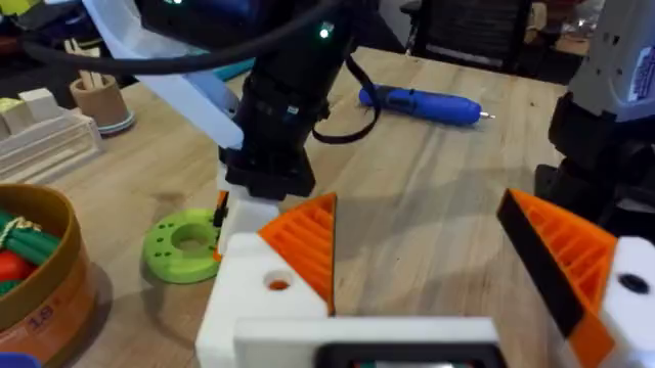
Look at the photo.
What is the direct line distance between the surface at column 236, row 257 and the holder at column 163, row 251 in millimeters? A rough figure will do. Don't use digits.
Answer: two hundred twenty millimetres
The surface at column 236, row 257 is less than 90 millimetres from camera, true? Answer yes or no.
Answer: no
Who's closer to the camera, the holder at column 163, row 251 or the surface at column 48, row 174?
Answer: the holder at column 163, row 251
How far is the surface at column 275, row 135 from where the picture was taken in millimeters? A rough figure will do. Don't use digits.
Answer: two hundred seventy-eight millimetres
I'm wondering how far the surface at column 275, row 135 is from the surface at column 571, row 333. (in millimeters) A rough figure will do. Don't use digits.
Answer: two hundred fifteen millimetres
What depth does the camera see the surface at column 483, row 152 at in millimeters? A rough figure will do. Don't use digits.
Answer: five hundred sixty-three millimetres
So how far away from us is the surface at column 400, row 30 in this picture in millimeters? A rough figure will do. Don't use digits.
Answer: two thousand one hundred seventy-two millimetres
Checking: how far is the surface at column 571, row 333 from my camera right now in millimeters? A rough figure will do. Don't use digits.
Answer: one hundred seventeen millimetres
